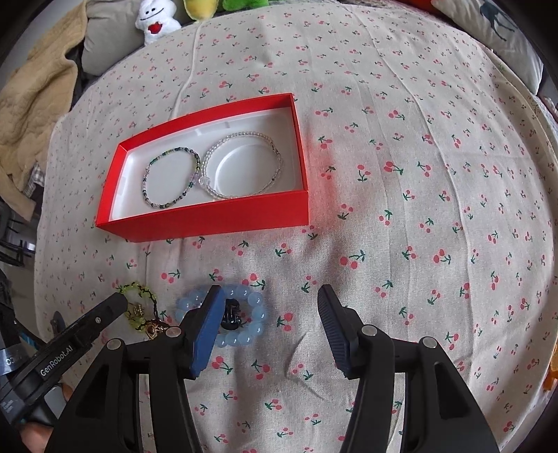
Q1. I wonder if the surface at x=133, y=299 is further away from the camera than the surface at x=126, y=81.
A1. no

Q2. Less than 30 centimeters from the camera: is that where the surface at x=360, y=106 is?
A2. yes

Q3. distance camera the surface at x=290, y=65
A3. 21.6 centimeters

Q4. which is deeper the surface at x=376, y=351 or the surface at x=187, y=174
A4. the surface at x=187, y=174

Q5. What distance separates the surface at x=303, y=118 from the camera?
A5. 19.2 centimeters

